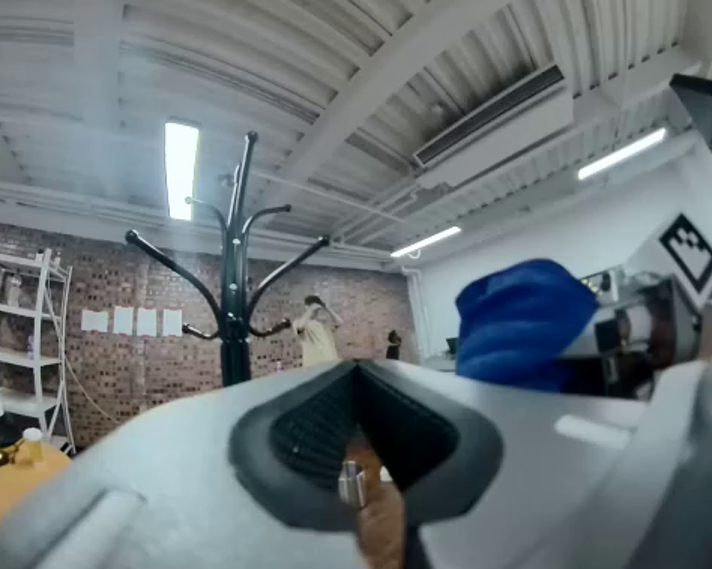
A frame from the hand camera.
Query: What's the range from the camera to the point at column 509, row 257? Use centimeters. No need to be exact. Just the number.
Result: 335
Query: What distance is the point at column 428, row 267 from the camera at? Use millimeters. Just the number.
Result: 4445
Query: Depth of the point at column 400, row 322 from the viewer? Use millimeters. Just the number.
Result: 4436
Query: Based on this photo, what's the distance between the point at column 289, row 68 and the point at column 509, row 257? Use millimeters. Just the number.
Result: 3911
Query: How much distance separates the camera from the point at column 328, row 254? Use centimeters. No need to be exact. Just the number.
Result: 351
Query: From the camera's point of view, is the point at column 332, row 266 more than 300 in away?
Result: nope
